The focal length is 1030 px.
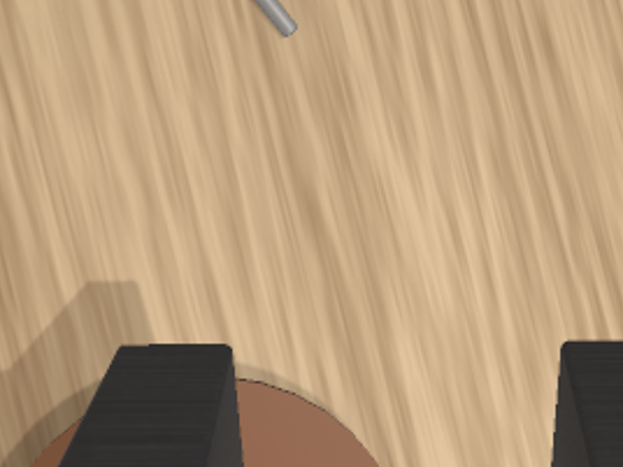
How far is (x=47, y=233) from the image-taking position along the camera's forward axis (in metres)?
0.25

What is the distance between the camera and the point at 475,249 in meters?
0.26

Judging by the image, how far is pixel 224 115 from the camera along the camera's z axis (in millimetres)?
256

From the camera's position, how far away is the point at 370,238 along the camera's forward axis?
25.9 centimetres

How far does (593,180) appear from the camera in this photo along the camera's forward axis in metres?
0.27
